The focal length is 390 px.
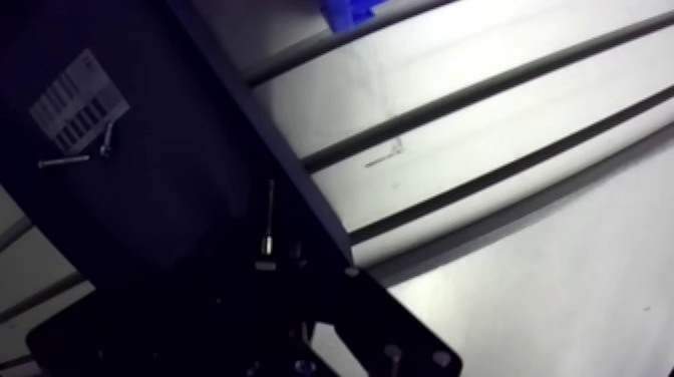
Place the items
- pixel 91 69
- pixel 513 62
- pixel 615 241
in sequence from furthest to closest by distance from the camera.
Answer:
pixel 615 241
pixel 513 62
pixel 91 69

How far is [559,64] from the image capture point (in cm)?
16.7

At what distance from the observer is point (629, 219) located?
20.9 cm

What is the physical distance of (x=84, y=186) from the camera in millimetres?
170

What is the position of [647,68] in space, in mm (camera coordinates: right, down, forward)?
(191, -79, 165)

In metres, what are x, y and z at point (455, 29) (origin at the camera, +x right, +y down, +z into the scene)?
(0.055, -0.076, 0.154)

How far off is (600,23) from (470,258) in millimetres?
153

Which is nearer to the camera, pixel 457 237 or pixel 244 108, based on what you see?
pixel 244 108

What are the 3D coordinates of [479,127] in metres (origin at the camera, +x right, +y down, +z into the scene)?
(0.073, -0.036, 0.180)

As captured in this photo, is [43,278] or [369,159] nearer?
[369,159]

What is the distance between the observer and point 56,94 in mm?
143

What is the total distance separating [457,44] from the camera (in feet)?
0.516

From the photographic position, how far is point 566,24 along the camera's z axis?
0.152 meters

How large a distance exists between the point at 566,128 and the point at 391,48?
0.110m

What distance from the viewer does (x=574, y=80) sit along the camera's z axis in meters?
0.169

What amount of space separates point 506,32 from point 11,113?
0.817 ft

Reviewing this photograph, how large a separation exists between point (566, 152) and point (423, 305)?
12.5cm

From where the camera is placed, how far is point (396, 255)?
0.217m

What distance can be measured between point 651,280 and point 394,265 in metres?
0.253

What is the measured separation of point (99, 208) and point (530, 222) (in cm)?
23.9

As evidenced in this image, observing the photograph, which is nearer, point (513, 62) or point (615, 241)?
point (513, 62)

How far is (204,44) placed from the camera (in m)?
0.128

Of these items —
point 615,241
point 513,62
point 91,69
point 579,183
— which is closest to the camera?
point 91,69
